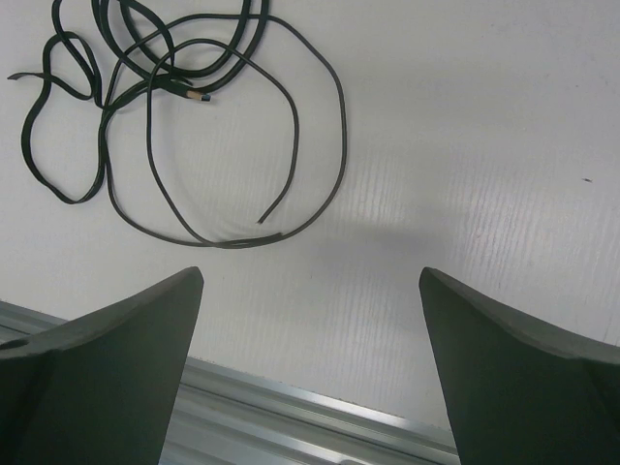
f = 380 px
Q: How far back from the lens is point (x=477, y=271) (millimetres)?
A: Point (x=477, y=271) sits about 247 mm away.
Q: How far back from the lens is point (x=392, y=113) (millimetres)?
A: Point (x=392, y=113) sits about 253 mm away.
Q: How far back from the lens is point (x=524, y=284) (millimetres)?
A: Point (x=524, y=284) sits about 240 mm away.
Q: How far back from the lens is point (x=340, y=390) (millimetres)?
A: Point (x=340, y=390) sits about 280 mm away.
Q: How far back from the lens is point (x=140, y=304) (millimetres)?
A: Point (x=140, y=304) sits about 103 mm away.
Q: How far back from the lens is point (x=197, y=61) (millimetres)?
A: Point (x=197, y=61) sits about 290 mm away.
